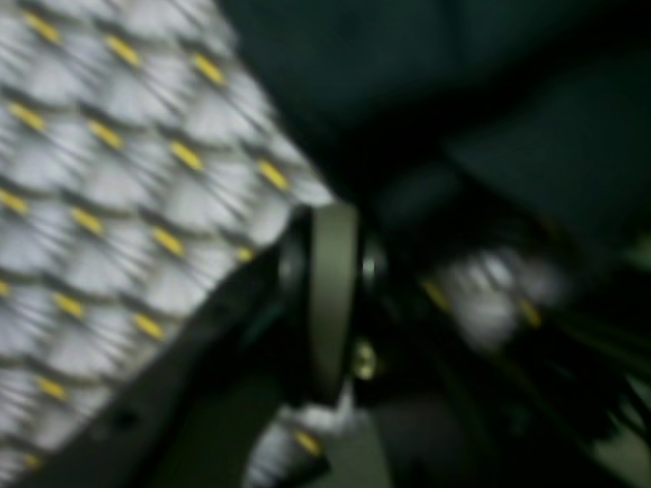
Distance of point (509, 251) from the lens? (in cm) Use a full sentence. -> The camera is separated from point (509, 251) by 13.9 cm.
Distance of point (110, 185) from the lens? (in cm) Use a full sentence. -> The camera is separated from point (110, 185) by 15.3 cm.
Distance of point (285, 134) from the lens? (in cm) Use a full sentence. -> The camera is separated from point (285, 134) by 14.8 cm.
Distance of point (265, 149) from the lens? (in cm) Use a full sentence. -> The camera is separated from point (265, 149) by 14.9 cm.
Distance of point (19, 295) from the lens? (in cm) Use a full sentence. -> The camera is separated from point (19, 295) by 15.6 cm.
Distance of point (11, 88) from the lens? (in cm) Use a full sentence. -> The camera is separated from point (11, 88) by 15.5 cm.
